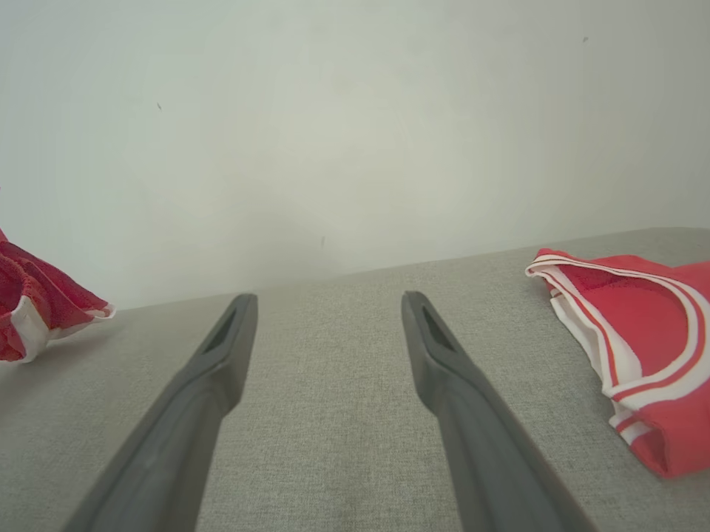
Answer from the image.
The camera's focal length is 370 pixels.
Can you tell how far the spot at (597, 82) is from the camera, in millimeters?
477 millimeters
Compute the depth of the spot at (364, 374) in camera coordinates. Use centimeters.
25.6 centimeters
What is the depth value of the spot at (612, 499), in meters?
0.156 meters
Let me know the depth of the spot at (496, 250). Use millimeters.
565 millimeters
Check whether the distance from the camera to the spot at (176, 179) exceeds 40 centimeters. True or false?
true
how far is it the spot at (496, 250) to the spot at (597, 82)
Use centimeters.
24.6 centimeters
